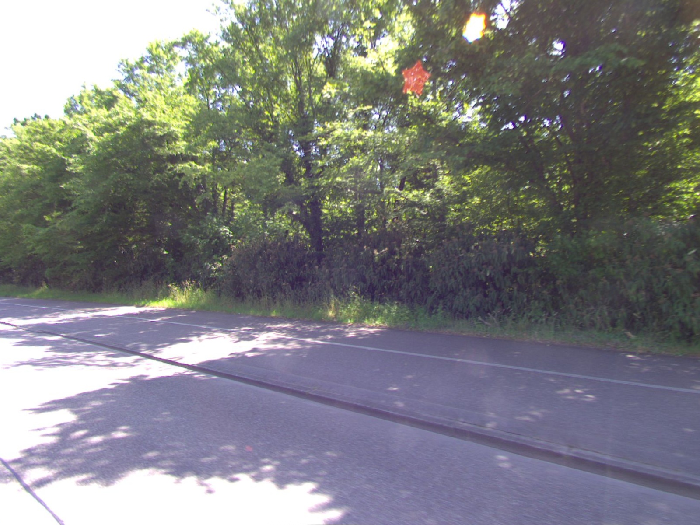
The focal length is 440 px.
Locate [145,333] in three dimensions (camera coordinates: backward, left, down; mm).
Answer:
(-10413, 5001, 1690)

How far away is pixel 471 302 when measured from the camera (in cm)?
1073

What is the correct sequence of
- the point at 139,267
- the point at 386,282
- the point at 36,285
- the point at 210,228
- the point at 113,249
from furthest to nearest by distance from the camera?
the point at 36,285 > the point at 113,249 > the point at 139,267 > the point at 210,228 > the point at 386,282

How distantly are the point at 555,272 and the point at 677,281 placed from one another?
150 inches

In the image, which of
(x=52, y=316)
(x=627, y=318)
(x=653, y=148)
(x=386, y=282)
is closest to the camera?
(x=627, y=318)

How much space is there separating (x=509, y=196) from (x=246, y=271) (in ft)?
31.4

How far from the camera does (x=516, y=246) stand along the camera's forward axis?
1021 cm

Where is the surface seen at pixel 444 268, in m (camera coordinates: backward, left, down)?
(-11.27, -2.39, 0.16)

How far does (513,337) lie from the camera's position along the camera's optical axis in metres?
8.29

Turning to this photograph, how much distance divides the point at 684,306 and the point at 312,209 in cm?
1181

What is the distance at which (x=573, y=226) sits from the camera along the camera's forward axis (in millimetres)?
10780

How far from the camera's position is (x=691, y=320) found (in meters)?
7.68

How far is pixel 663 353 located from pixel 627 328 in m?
1.54

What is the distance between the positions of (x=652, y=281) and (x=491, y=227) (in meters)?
5.72

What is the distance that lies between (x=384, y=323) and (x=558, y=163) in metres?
6.43

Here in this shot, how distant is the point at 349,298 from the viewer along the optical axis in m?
14.0

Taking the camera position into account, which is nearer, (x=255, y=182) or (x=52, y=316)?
(x=255, y=182)

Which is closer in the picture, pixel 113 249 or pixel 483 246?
pixel 483 246

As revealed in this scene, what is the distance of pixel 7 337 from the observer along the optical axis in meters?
10.5

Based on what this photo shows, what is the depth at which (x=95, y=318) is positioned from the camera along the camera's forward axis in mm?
14136

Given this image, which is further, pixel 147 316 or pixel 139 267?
pixel 139 267

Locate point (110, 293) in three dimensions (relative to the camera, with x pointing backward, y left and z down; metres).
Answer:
(-24.03, 13.62, 1.73)

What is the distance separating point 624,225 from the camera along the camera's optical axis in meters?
10.4
